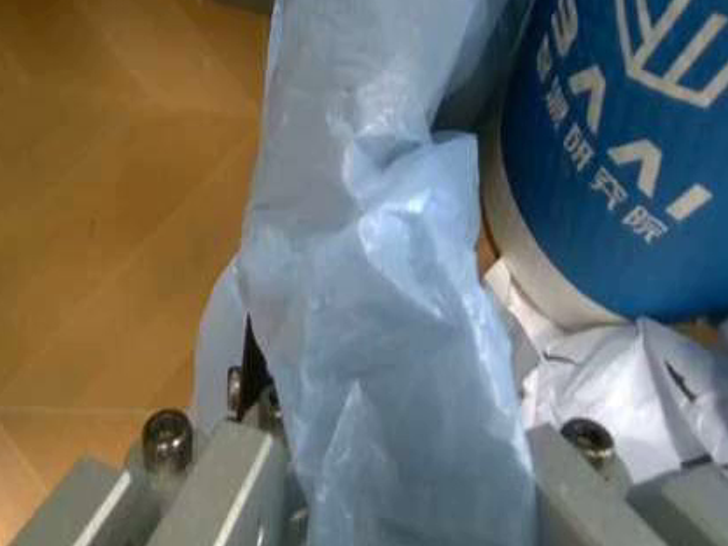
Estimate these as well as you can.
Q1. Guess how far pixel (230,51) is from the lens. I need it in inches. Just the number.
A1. 40.0

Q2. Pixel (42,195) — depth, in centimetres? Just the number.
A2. 81.0

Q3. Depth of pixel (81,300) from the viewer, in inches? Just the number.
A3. 31.3

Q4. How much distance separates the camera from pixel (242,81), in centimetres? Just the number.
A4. 100.9

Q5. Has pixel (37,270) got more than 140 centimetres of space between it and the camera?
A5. No.

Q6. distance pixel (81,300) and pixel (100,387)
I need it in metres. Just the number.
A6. 0.103

